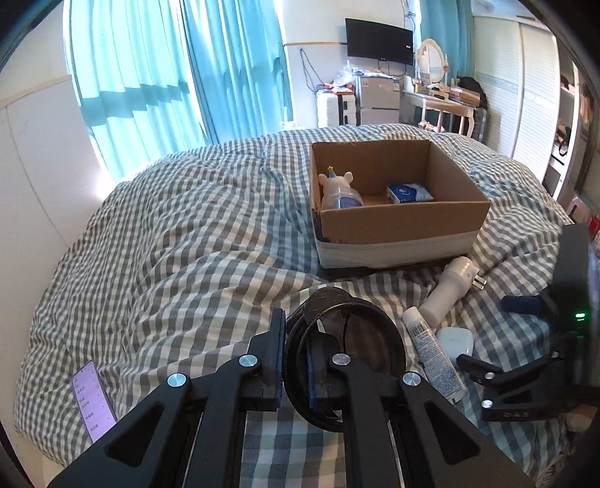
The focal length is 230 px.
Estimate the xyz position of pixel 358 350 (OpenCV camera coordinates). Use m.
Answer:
(0.035, 0.049, 0.110)

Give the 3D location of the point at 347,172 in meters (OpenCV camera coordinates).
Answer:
(0.095, -0.144, 0.366)

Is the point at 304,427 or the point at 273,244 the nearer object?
the point at 304,427

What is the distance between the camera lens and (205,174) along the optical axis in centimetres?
44.1

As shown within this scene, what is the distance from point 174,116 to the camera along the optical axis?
1303mm

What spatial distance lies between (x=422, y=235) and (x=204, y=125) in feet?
7.755

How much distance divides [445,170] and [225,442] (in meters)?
0.400

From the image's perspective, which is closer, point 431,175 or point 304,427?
point 304,427

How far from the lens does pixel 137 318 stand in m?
0.205

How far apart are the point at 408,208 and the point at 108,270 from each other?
1.620ft

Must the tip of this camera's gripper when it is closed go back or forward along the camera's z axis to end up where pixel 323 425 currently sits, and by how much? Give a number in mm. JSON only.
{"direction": "back", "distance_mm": 45}

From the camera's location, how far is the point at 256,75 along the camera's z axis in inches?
67.51

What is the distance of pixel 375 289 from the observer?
26.2 centimetres

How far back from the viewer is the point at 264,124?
2.101 metres

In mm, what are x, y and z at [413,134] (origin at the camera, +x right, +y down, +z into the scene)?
(379, -382, 571)

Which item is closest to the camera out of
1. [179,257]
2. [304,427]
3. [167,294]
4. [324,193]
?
[304,427]

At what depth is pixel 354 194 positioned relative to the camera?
31.2 cm

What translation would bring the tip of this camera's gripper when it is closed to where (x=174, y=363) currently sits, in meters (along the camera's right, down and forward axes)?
(-0.086, 0.044, 0.012)

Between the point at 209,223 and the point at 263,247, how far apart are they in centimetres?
7.8

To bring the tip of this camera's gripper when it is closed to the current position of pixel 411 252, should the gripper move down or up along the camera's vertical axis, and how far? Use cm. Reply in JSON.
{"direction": "up", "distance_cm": 4.0}

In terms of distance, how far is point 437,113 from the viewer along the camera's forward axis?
1550 millimetres

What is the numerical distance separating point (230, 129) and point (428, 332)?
2458mm

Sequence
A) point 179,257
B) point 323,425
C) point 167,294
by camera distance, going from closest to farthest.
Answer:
point 323,425
point 167,294
point 179,257

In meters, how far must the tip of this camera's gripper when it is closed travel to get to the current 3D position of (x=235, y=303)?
0.074

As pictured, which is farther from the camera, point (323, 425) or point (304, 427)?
point (304, 427)

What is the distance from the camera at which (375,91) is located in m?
1.517

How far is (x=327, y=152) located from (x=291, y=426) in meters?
0.363
